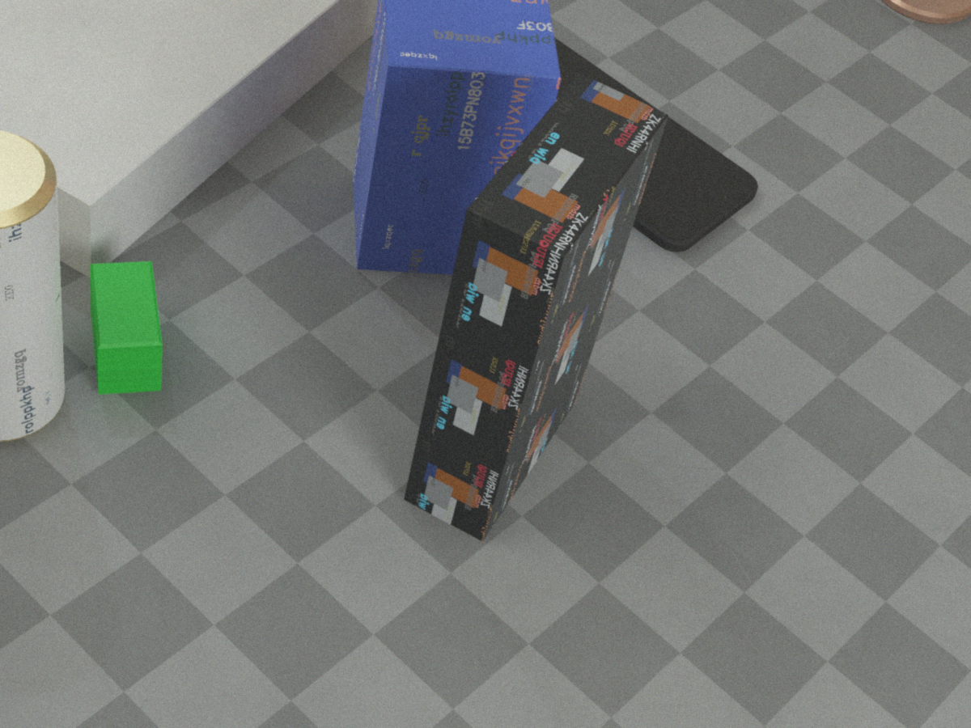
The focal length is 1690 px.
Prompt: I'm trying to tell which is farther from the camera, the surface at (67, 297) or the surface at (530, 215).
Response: The surface at (67, 297)

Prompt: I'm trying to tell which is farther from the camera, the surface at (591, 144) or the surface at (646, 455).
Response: The surface at (646, 455)

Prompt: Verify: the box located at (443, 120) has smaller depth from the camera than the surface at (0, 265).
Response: Nope

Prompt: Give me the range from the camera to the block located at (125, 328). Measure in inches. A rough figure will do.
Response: Approximately 28 inches

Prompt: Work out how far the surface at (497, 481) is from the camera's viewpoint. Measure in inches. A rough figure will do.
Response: Approximately 27 inches

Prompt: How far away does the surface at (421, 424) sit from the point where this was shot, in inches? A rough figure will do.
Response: Approximately 27 inches

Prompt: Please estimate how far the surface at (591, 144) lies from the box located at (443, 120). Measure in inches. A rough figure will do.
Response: Approximately 5 inches

